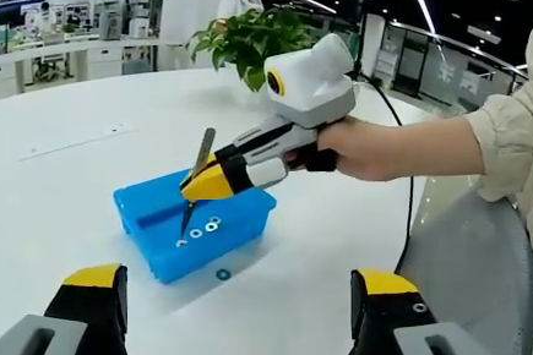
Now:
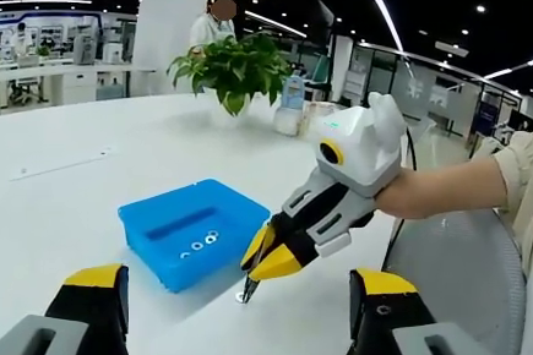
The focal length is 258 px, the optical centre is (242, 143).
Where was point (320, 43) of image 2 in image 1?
[351, 20]
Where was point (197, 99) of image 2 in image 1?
[219, 74]
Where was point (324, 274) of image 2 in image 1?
[330, 273]
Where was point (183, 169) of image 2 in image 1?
[195, 148]
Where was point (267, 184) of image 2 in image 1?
hidden
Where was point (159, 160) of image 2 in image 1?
[173, 138]
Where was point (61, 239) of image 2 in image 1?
[62, 220]
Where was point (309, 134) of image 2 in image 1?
hidden
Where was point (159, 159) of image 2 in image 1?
[173, 137]
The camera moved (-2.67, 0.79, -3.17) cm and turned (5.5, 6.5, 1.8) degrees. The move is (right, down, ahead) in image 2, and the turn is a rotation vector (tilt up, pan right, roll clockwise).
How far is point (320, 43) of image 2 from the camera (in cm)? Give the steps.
Match in image 1: (351, 20)
Lens distortion: too large to triangulate
Estimated depth ≈ 211.7 cm
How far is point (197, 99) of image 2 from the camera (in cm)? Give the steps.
Match in image 1: (219, 74)
Lens distortion: small
Without the rotation = (219, 74) rotated by (-5.5, -6.5, -1.8) degrees = (188, 100)
Disparity in x = 188 − 197 = -9 px, too small to triangulate
Estimated depth ≈ 126.3 cm
